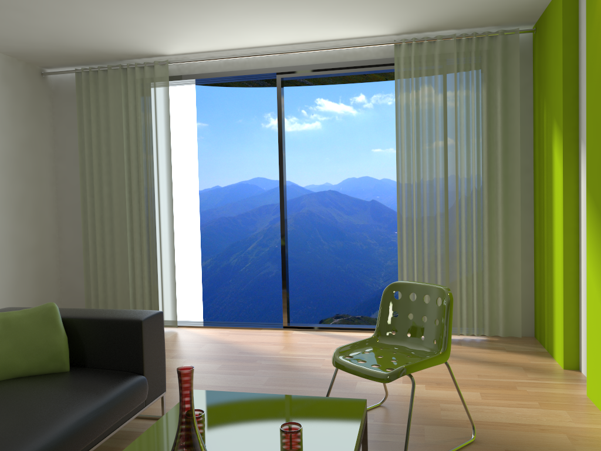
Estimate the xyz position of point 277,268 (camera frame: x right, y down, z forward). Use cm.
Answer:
(-49, 93, 1119)

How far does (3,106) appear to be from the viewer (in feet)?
15.6

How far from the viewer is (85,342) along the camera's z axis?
110 inches

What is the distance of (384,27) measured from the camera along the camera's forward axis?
430cm

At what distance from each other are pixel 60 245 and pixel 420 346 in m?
4.18

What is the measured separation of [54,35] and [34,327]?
8.96ft

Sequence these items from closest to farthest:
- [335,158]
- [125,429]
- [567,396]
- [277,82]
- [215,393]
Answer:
[215,393] → [125,429] → [567,396] → [277,82] → [335,158]

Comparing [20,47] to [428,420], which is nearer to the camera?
[428,420]

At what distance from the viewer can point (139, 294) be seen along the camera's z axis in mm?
5148

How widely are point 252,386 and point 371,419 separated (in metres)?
0.91

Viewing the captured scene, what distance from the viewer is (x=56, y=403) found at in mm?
2237

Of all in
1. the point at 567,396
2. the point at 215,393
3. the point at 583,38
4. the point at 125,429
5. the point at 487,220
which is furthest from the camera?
the point at 487,220

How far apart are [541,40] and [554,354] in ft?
7.96

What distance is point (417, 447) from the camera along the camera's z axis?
8.34 ft

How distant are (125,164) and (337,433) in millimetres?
3931

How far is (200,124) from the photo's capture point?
1074 cm

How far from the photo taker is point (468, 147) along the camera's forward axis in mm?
4428

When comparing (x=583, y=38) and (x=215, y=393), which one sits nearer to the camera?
(x=215, y=393)

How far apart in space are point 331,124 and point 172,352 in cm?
759

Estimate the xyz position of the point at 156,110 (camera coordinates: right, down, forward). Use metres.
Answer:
(-1.38, -1.11, 4.99)

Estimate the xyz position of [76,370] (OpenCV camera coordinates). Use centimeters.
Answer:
(-116, 75, 269)

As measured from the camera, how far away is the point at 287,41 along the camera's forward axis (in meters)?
4.62

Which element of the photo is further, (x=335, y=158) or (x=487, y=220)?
(x=335, y=158)
